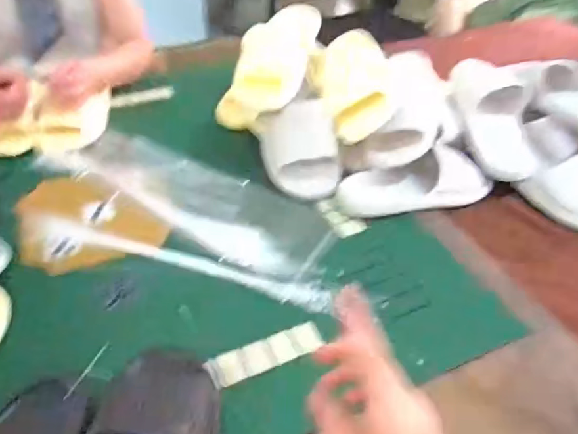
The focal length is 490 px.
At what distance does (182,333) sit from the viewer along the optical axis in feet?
1.856

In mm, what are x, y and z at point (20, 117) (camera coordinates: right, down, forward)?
(-473, -175, 854)

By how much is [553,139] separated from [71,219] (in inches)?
31.70

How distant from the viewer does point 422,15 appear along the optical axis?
209.7 cm

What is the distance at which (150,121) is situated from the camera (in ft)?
3.069

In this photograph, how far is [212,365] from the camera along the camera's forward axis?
21.36 inches

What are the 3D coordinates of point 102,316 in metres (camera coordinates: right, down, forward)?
(-0.222, 0.119, 0.579)

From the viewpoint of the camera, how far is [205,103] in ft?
3.266

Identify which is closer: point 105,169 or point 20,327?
point 20,327

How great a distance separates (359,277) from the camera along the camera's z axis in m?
0.648

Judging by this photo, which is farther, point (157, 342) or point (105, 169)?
point (105, 169)

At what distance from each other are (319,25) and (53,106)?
513 millimetres

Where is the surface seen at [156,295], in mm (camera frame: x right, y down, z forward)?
(-169, 100, 620)

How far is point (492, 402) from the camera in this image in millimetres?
509

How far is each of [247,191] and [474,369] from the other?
0.422 metres

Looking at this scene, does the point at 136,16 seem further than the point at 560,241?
Yes

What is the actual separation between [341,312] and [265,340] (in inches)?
9.55

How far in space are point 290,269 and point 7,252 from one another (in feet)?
1.215

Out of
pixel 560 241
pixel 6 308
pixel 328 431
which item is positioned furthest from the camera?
pixel 560 241

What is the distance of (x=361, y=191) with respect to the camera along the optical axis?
757 millimetres

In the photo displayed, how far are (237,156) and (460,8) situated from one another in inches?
61.67

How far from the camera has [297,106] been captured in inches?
30.93

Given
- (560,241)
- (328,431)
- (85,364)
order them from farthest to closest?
1. (560,241)
2. (85,364)
3. (328,431)
